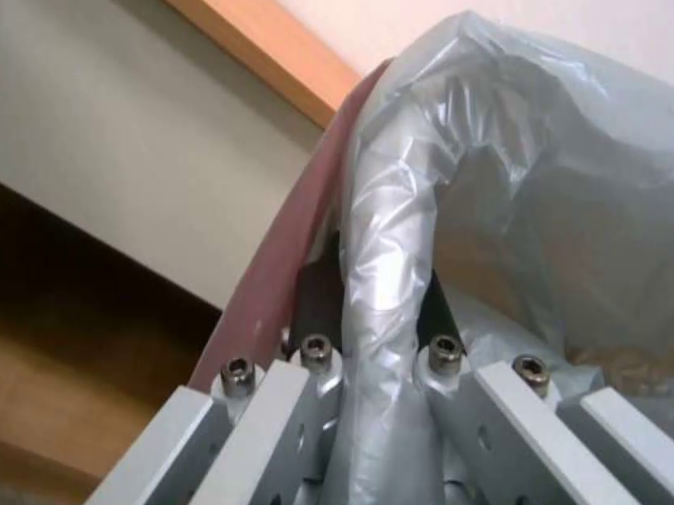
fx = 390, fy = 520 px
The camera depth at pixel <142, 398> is 474 millimeters.
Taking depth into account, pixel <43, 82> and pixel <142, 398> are 330 millimeters apart.
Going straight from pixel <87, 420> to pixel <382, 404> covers 446 millimeters.
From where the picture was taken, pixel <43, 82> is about 230 millimeters away.
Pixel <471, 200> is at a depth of 152 millimeters.
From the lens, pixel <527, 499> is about 75 millimeters away.
